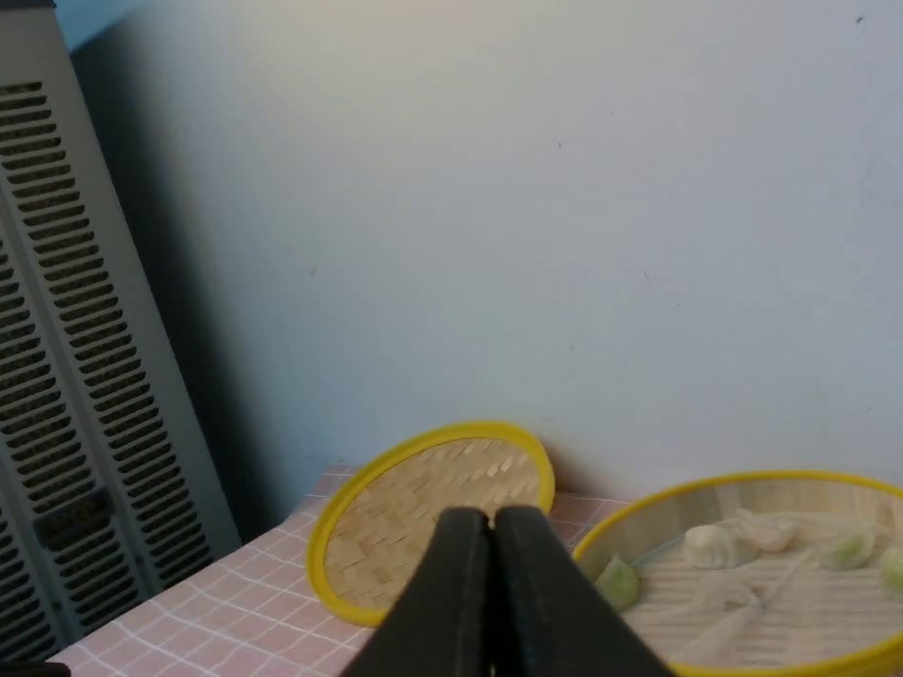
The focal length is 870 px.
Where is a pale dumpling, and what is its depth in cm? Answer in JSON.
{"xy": [715, 548], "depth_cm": 66.4}
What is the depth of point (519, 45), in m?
0.760
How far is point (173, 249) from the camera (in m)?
1.313
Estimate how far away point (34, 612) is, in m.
1.121
